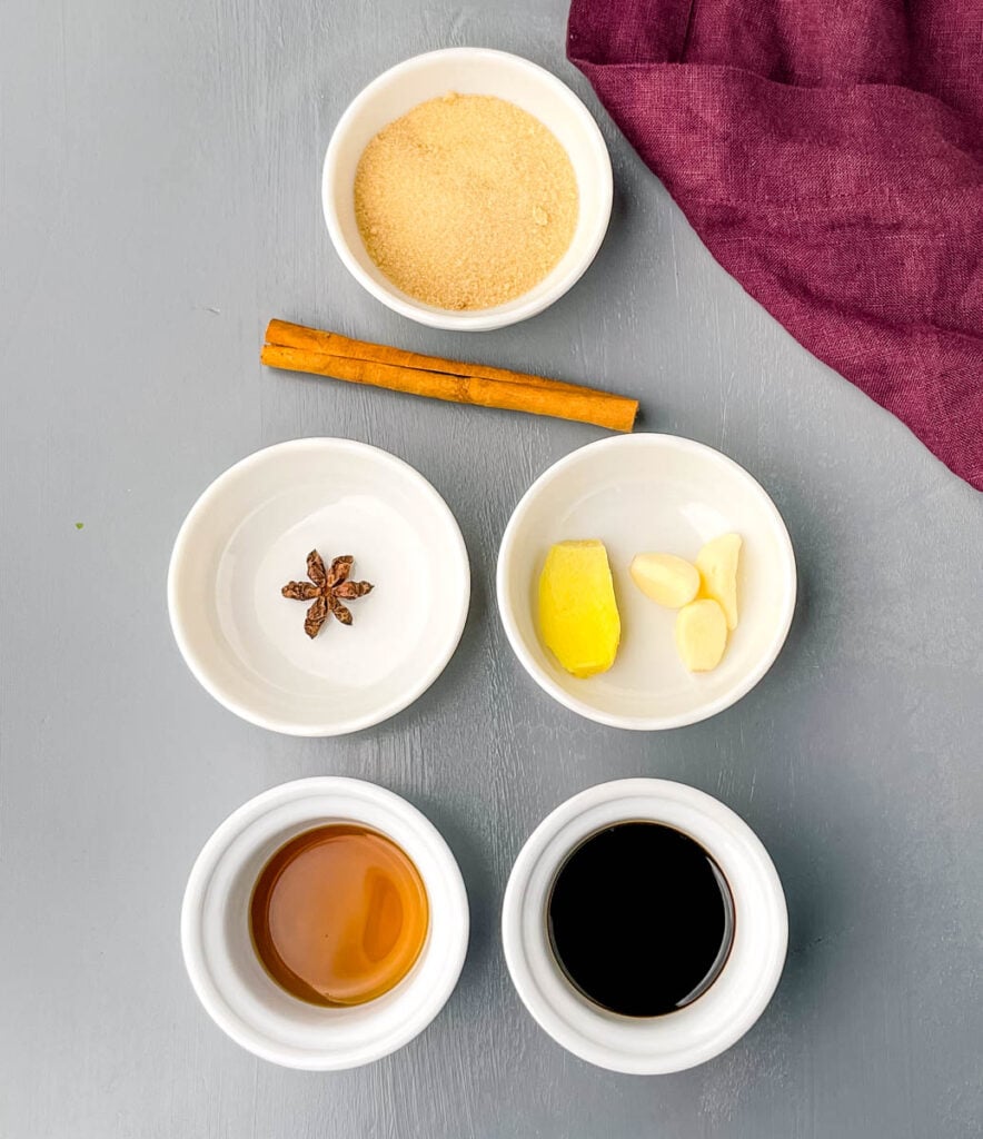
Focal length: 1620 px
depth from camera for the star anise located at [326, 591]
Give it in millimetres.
375mm.

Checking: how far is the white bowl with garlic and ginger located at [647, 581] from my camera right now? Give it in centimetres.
37.2cm.

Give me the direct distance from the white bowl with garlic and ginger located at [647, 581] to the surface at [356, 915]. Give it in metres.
0.102m.

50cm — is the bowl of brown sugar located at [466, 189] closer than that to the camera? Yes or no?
Yes.

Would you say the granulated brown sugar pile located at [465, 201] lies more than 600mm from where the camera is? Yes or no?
No.

